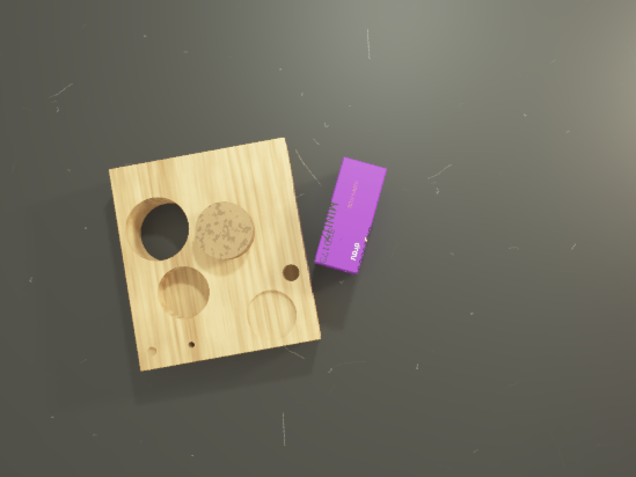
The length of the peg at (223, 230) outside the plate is 1.8 centimeters.
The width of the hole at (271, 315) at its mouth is 4.0 centimeters.
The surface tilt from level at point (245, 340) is 0°.
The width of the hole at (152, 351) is 0.7 centimeters.
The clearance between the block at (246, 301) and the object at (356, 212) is 0.6 centimeters.
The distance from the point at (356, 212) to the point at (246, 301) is 11.3 centimeters.
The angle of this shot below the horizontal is 87°.
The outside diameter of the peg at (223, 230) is 4.5 centimeters.
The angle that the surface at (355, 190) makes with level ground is 0°.
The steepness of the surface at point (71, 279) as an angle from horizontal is 0°.
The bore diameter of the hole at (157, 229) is 5.2 centimeters.
